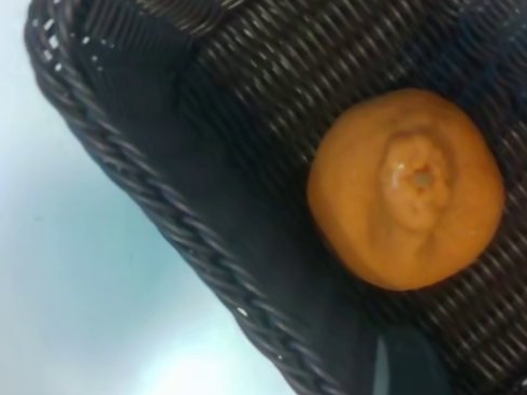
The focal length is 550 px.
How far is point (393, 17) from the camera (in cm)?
30.2
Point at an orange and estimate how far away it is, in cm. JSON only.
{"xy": [407, 185], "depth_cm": 25.0}
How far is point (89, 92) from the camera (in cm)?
23.2
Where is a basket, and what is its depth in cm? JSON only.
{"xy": [199, 67], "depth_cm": 31.1}
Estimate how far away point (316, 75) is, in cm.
30.6
